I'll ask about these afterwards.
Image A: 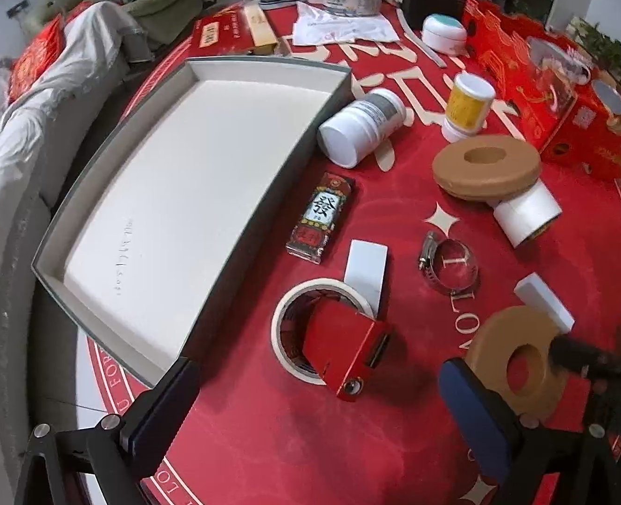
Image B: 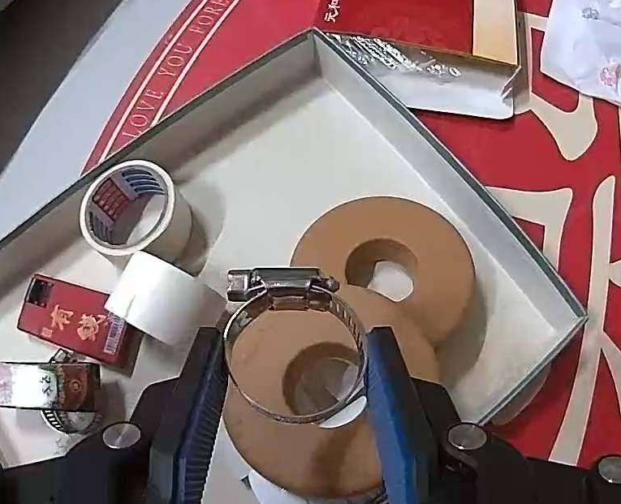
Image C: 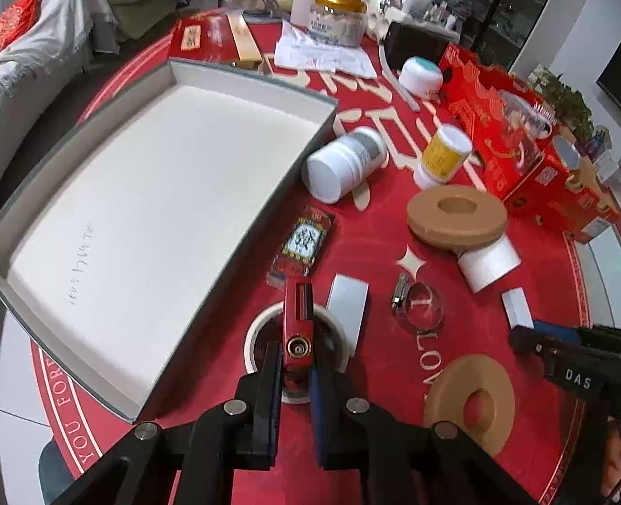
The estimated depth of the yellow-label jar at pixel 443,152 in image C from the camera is 216mm.
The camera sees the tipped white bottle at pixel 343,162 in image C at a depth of 202mm.
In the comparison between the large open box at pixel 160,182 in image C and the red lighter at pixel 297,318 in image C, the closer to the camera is the red lighter.
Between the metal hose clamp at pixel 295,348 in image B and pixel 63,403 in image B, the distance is 116mm.
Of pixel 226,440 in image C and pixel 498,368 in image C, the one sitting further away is pixel 498,368 in image C.
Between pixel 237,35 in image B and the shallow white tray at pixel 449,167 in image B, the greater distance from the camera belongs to pixel 237,35 in image B.
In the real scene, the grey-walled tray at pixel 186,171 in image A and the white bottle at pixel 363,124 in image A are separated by 151mm, point to point.
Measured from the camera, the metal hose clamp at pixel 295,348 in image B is 189mm away.
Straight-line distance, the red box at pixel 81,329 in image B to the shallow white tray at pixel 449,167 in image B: 198mm.
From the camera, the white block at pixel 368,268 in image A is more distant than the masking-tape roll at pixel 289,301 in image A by 28mm.
